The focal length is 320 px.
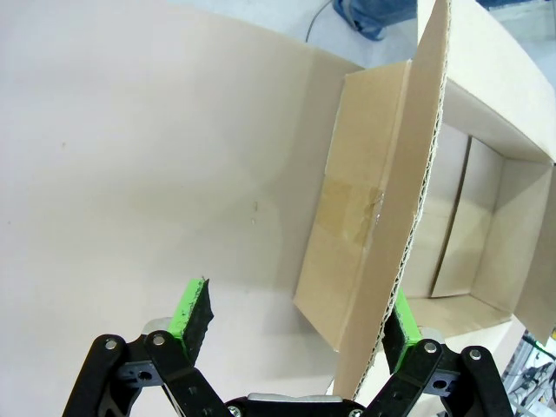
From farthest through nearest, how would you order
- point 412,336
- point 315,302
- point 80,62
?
point 315,302, point 80,62, point 412,336

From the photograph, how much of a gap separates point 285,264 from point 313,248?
3.5cm

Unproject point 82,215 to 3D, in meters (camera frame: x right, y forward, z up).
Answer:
(-0.178, 0.250, -0.001)

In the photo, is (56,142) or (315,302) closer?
(56,142)

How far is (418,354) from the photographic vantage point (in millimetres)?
89

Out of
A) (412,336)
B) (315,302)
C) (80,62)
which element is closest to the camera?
(412,336)

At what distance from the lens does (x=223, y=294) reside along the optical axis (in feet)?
1.03

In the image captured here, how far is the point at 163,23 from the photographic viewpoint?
23.4cm

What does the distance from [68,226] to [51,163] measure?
2.35 inches

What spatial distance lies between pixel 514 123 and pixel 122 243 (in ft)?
1.40

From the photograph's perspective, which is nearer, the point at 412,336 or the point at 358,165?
the point at 412,336

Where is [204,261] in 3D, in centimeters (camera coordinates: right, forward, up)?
(-7.2, 30.1, -4.7)

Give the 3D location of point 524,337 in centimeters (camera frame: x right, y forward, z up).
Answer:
(129.9, 121.2, -65.6)

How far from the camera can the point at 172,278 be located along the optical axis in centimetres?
29.3

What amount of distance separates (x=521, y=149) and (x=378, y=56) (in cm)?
108.8

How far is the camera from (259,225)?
31.2cm

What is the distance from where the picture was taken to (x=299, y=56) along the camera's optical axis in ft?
0.93

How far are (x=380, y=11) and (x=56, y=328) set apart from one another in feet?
4.44

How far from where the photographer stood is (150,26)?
23.1 cm

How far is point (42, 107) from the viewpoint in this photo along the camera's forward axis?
213 mm

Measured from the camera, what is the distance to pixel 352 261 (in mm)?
257

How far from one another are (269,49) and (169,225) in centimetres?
19.1
